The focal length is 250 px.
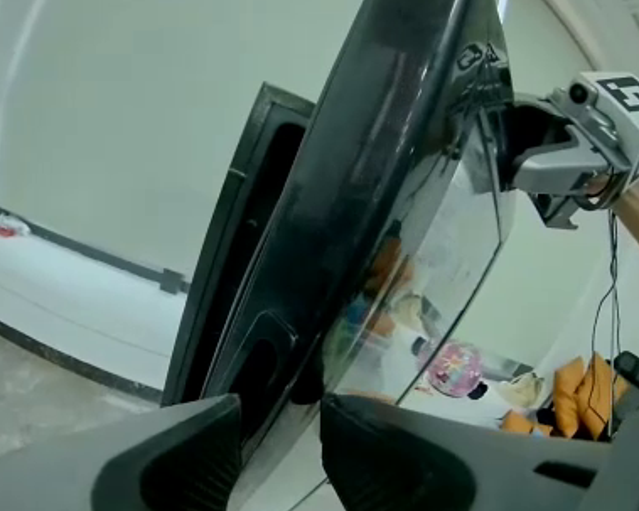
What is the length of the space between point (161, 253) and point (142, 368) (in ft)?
1.455

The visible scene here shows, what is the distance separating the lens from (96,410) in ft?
2.000

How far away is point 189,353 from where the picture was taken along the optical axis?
0.321 metres

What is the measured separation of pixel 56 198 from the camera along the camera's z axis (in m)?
0.670

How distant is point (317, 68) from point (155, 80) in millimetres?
541

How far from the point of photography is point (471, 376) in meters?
1.120

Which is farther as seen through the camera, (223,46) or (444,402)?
(444,402)

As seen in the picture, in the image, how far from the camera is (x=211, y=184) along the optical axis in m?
0.813

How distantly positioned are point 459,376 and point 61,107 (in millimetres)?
2026

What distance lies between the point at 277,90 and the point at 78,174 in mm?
939

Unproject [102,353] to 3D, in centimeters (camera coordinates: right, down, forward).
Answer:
(-79.1, 36.1, 69.1)

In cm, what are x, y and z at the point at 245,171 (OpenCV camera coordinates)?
(-8.3, -9.8, 27.7)

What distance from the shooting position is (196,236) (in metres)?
0.865

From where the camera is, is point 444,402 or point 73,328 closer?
point 73,328

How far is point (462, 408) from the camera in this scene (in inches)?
46.23

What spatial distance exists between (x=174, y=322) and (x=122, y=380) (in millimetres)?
328

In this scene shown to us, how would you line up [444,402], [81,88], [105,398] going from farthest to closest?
1. [444,402]
2. [105,398]
3. [81,88]

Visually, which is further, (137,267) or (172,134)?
(137,267)

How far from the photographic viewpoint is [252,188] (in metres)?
0.283

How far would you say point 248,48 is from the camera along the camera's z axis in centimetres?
69.0

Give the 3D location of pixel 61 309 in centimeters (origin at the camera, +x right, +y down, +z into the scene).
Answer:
(-91.4, 18.6, 62.1)

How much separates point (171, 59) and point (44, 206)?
2.496ft

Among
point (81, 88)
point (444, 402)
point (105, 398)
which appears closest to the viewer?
point (81, 88)
